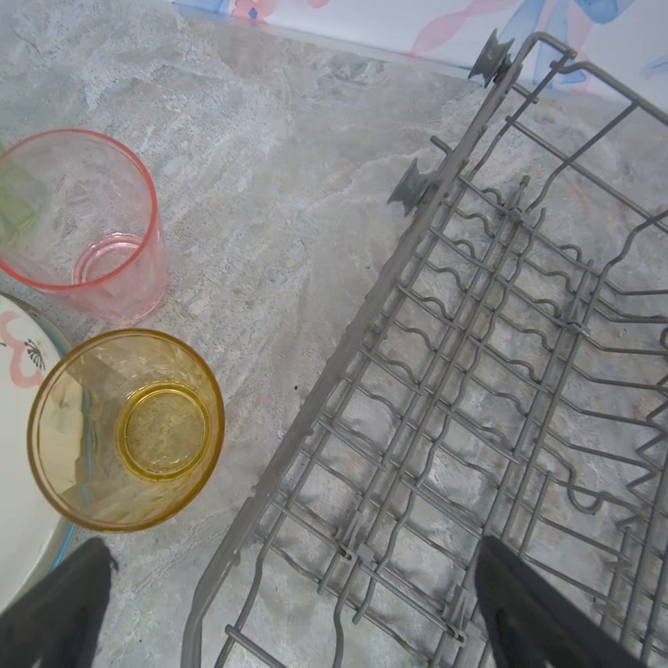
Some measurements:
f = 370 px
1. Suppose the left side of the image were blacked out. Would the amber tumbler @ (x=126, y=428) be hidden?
Yes
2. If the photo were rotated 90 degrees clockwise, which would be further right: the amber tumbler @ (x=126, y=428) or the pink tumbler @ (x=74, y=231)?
The pink tumbler
